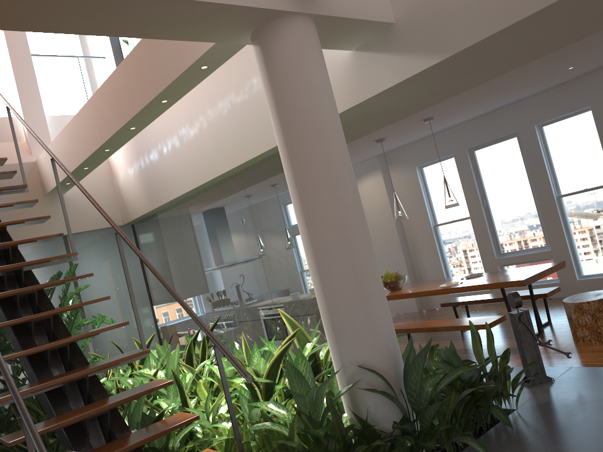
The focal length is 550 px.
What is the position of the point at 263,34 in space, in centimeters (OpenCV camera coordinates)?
(-18, -90, 258)

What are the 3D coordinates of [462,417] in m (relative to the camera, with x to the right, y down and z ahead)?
(0.81, 0.97, 2.77)

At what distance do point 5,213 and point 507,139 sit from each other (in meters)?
6.35

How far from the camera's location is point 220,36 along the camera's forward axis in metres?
2.60

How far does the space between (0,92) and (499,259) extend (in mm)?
7163

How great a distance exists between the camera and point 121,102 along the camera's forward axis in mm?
4001

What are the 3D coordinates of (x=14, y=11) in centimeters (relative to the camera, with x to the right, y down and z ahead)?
(-102, -76, 195)

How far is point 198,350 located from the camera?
199 inches

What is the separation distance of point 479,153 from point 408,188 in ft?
4.56

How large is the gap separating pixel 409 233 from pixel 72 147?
5.83 m

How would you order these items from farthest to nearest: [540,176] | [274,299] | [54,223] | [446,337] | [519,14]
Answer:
1. [540,176]
2. [446,337]
3. [54,223]
4. [274,299]
5. [519,14]

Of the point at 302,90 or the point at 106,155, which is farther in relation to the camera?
the point at 106,155

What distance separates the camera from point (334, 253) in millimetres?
2506

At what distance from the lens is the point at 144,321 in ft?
20.7

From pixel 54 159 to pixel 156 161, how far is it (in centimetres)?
177

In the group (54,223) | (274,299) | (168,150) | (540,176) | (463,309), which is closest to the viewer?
(274,299)

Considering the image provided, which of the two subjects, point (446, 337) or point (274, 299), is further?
point (446, 337)

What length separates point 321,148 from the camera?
8.29 feet

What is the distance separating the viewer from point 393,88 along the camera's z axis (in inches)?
124

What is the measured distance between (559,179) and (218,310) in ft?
16.1

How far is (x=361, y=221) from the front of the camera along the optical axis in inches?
101

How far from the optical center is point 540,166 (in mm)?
7348

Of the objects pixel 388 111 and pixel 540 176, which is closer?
pixel 388 111
